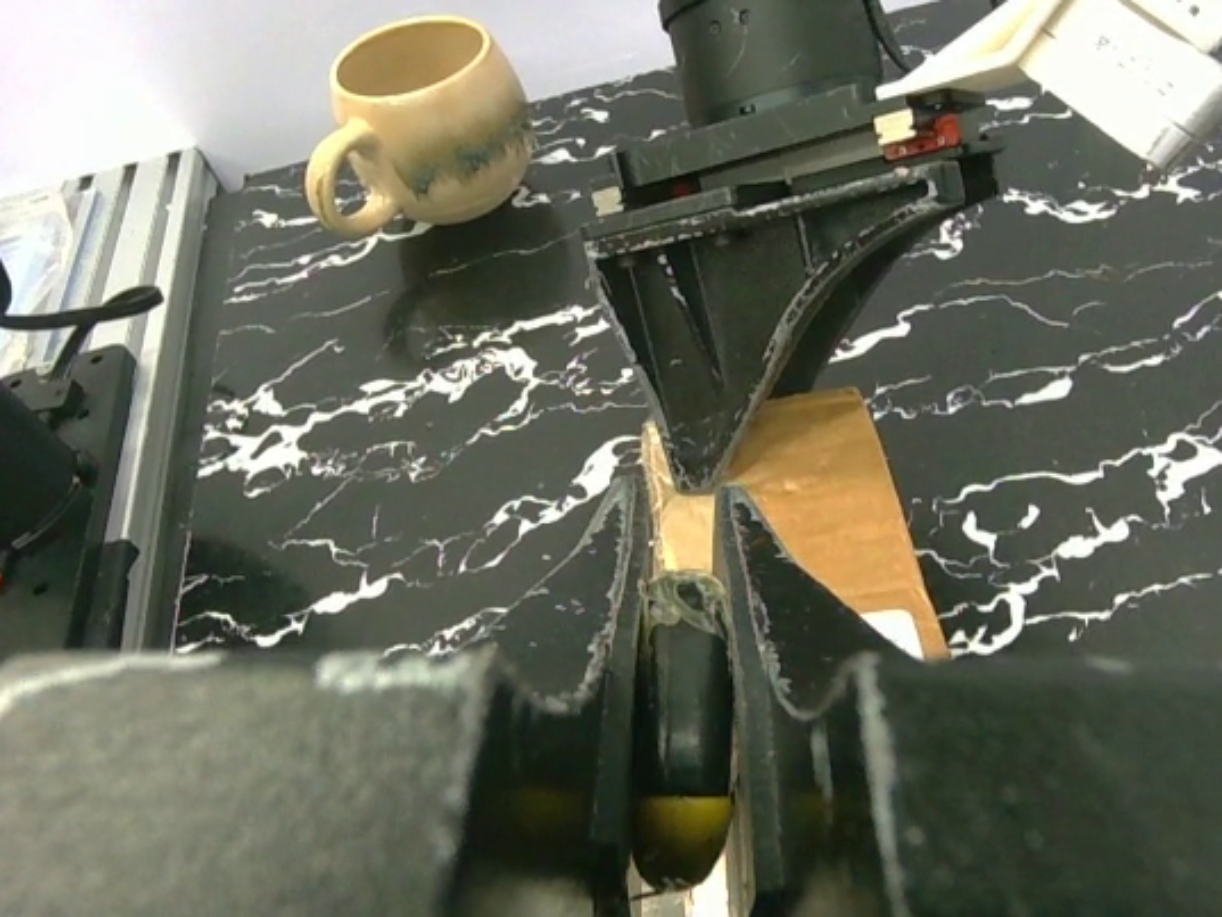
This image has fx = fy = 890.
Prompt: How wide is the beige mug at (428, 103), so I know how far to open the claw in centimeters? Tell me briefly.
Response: The beige mug at (428, 103) has a width of 10.2 cm.

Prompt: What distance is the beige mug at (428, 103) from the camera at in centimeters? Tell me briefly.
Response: Relative to the camera, the beige mug at (428, 103) sits at a depth of 43.4 cm.

